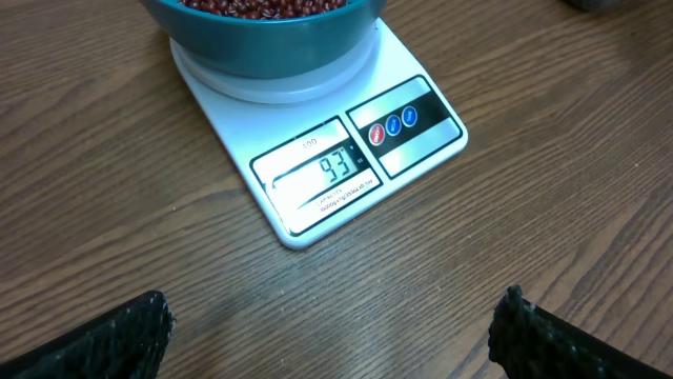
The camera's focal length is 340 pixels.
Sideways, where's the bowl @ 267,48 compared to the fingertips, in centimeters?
It's 3.4 cm left.
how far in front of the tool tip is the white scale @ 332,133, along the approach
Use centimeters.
14.8 cm or so.
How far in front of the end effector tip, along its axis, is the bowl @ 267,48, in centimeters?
Roughly 10.7 cm.
